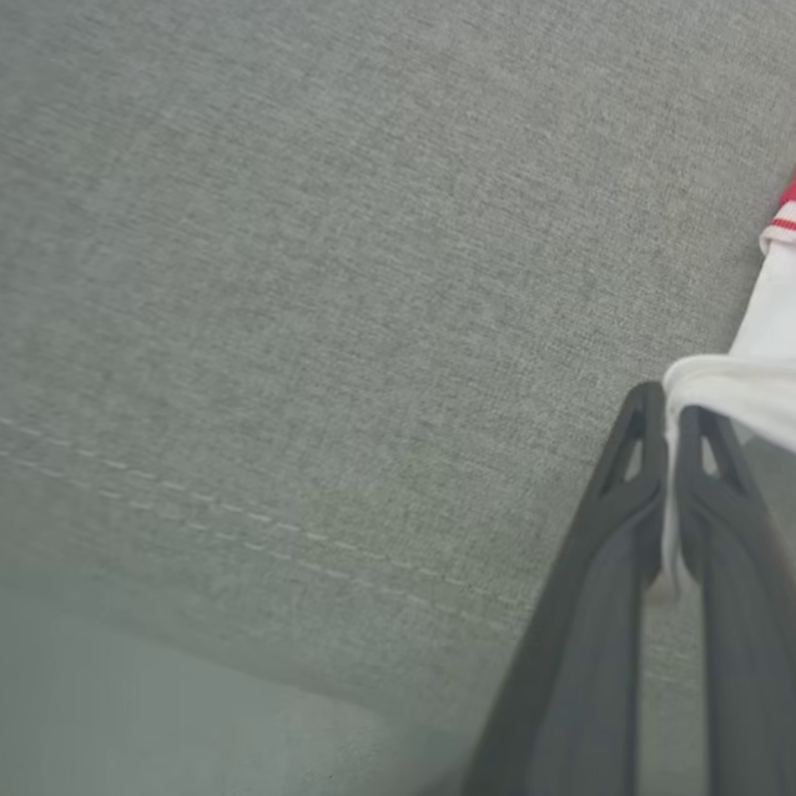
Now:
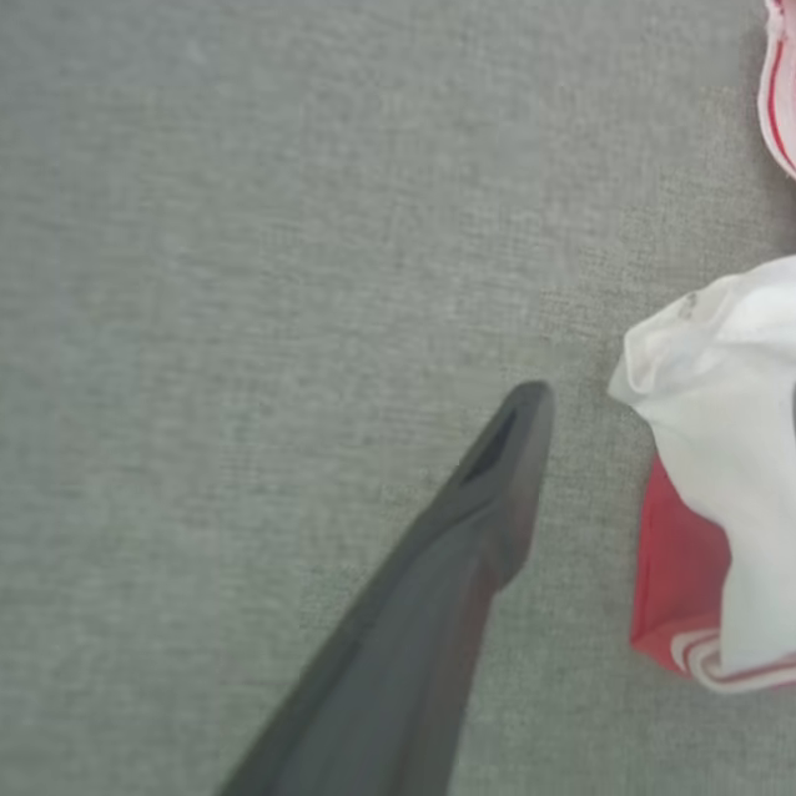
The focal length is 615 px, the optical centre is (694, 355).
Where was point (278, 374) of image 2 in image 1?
[578, 13]
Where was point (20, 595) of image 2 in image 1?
[376, 70]
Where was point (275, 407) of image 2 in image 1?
[572, 28]
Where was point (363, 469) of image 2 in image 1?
[623, 82]
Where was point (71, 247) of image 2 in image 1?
out of view
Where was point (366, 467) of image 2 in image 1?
[625, 81]
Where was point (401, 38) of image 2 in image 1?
out of view
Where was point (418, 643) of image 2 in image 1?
on the gripper
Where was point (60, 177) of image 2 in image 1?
out of view
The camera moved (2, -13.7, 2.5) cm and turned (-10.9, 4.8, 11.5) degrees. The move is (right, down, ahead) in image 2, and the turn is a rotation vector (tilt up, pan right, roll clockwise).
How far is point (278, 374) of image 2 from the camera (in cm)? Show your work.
Match in image 1: (578, 13)
Lens distortion: small
Corrected for the turn = (578, 13) rotated by (10.9, -4.8, -11.5) degrees = (413, -129)
Disparity in y = -129 - 374 = -503 px
Pixels from centre = -129 - 355 = -484 px
Depth = (focal length * move down - pixels from centre * move ahead) / disparity = (615 * (-13.7) - (-484) * 2.5) / (-503) = (-8425.5 - (-1210)) / (-503) = -7215.5 / (-503) = 14.3 cm
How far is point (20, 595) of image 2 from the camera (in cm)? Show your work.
Match in image 1: (376, 70)
Lens distortion: too large to triangulate
Estimated depth ~ 11.7 cm
